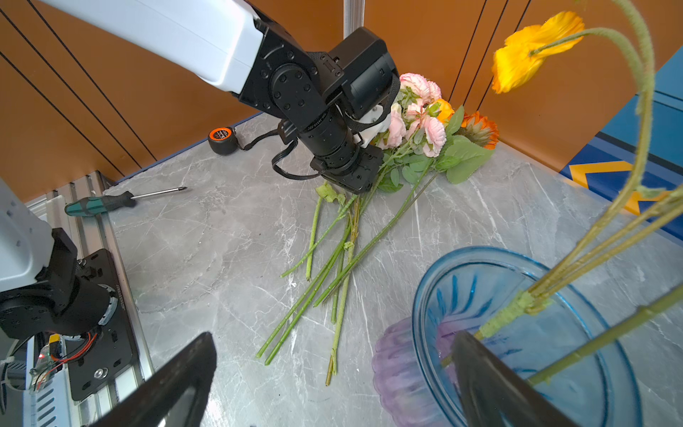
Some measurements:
Question: camera to the yellow rose stem at (613, 335) distance pls
Answer: 113 millimetres

Question: Estimate the distance from the fingertips to the vase at (475, 279).
Answer: 111 millimetres

Question: how much do we shift the wrist sideways to center the fingers on the yellow rose stem at (613, 335)
Answer: Right: 134 millimetres

